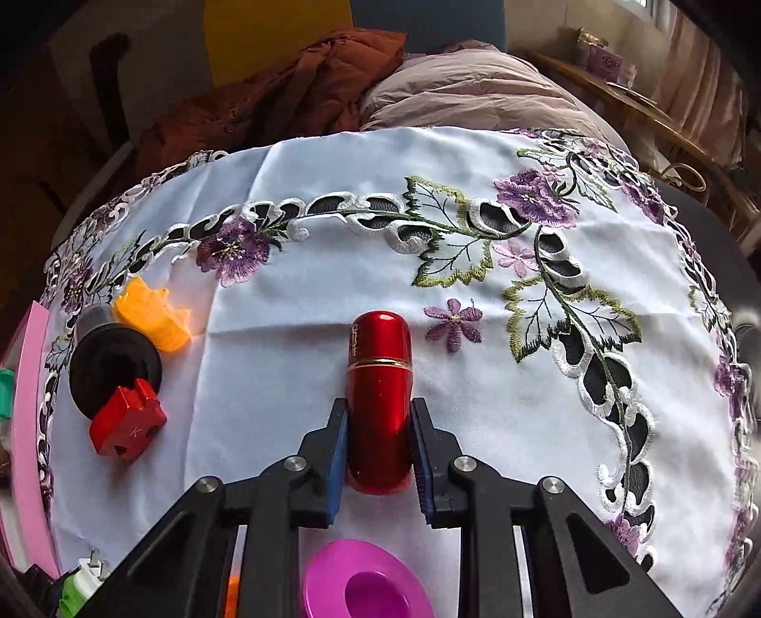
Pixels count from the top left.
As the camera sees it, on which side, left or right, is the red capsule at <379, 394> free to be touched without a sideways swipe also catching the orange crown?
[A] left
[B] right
[B]
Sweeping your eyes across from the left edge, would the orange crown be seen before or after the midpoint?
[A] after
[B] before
[B]
